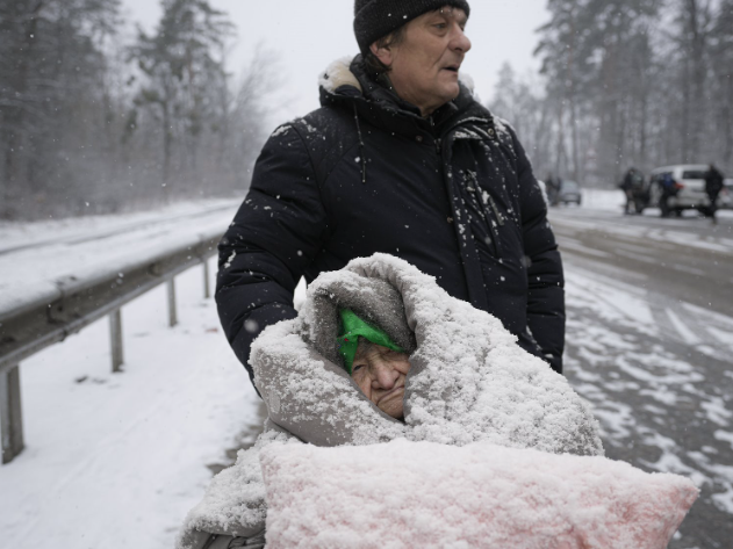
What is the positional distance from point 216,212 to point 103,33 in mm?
10239

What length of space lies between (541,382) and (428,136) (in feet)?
2.88

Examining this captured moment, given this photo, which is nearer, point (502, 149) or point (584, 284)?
point (502, 149)

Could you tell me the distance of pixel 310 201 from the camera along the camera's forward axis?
1.60 meters

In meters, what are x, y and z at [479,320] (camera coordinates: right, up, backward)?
(0.24, -0.10, -1.22)

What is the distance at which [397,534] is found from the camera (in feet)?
2.82

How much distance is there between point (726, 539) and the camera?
266 cm

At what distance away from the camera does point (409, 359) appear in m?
1.19

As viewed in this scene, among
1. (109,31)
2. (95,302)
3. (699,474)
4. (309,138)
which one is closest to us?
(309,138)

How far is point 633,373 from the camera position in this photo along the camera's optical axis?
5057 millimetres

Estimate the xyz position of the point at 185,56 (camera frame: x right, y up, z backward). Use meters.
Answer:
(-12.37, 14.92, -39.21)

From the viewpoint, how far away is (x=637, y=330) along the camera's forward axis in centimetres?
650

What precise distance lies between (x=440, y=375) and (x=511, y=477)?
0.83 ft

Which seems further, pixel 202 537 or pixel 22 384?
pixel 22 384

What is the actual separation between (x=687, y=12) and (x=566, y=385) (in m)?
39.3

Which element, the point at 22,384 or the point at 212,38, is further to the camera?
the point at 212,38

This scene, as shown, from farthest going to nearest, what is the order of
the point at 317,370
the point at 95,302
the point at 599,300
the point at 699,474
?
the point at 599,300, the point at 95,302, the point at 699,474, the point at 317,370

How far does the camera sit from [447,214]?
1.70 m

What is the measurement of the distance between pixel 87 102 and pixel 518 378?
33.3 meters

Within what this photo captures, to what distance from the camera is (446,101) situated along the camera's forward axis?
173 centimetres

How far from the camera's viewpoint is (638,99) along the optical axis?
160 ft

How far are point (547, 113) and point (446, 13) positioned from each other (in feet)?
258

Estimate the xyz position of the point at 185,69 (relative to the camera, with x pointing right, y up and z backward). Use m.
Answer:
(-12.53, 14.23, -39.71)
